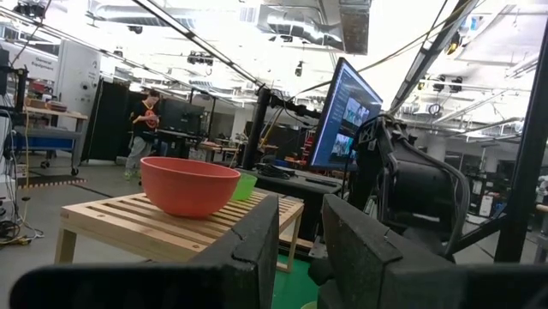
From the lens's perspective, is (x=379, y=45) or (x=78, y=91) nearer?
(x=379, y=45)

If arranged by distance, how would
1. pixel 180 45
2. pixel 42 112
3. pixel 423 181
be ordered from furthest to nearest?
1. pixel 180 45
2. pixel 42 112
3. pixel 423 181

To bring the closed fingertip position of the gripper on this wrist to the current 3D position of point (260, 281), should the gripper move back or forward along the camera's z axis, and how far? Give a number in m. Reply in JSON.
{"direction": "back", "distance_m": 0.047}

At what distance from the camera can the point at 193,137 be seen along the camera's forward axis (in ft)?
15.838

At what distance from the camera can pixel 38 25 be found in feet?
14.626

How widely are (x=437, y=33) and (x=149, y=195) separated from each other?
381.8 centimetres

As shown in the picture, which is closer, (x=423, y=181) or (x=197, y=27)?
(x=423, y=181)

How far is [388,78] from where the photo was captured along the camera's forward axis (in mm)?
4327

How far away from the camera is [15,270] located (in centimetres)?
179.9

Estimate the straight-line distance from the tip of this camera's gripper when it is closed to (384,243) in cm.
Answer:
4.6

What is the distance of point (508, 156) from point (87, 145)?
23.358ft

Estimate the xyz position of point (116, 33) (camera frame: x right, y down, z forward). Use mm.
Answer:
(-3062, -2348, 5243)

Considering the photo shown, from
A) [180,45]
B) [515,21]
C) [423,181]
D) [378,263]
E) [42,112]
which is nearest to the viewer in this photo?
[378,263]

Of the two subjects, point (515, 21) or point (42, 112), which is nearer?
point (515, 21)

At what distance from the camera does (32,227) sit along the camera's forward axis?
2415 mm

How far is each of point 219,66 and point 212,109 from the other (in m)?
0.829

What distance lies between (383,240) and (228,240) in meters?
0.038

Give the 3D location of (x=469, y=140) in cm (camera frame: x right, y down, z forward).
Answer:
(326.9, -28.3, 464.5)

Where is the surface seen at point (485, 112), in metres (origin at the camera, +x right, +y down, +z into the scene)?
(3.460, -0.742, 4.527)

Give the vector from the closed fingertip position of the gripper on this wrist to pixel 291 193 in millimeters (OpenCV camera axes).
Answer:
(55, 137, 1082)

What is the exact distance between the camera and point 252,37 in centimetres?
457.2

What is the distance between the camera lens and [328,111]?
1.066 m

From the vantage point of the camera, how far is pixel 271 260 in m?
0.077

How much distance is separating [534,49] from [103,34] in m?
6.831

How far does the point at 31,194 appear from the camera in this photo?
318.9 centimetres

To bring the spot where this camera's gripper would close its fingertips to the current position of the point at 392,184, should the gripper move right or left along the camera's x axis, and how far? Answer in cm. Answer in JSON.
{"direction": "right", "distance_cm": 12.6}

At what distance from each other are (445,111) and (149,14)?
17.152 feet
